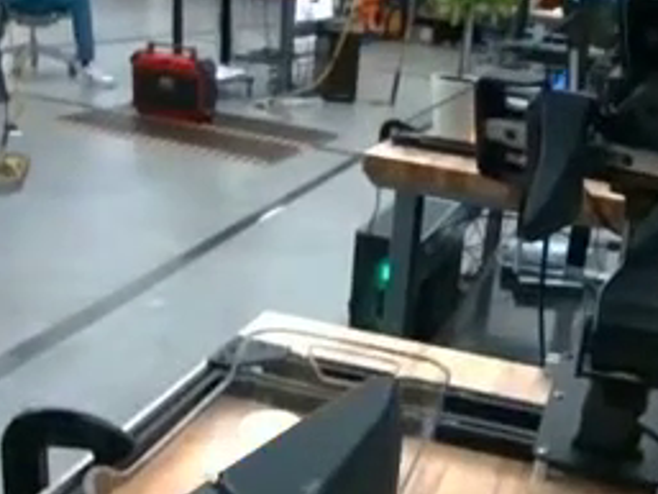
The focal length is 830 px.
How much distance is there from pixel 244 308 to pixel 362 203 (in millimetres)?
1446

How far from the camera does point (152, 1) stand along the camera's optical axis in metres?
5.99

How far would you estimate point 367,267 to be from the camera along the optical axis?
7.944 feet

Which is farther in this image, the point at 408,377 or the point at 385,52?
the point at 385,52

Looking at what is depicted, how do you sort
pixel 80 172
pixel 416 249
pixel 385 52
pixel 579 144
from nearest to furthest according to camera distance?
1. pixel 579 144
2. pixel 416 249
3. pixel 80 172
4. pixel 385 52

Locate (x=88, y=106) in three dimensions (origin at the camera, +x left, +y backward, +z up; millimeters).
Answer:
(1525, -5918, 919)

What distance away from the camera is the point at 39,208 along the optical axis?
160.13 inches

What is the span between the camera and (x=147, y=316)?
3.07m

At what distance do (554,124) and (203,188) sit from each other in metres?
4.21

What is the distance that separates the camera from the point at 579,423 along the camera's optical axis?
701 millimetres

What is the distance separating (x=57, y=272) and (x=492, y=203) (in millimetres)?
2141

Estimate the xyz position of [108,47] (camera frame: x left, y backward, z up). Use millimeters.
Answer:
(1431, -6064, 1342)

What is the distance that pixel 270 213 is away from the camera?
4176 mm

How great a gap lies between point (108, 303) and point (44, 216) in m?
0.99

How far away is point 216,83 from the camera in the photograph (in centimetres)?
564.6

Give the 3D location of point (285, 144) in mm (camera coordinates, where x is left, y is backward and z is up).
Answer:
(241, -5375, 636)

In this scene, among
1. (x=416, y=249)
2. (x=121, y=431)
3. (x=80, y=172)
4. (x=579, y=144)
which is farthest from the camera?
(x=80, y=172)

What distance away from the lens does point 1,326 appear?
294.9cm

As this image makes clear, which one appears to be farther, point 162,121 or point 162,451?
point 162,121

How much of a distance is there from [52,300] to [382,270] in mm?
1371

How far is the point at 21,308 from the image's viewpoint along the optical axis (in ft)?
10.11

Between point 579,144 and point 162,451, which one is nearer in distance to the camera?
point 579,144

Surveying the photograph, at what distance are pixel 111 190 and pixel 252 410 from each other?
375.0 centimetres
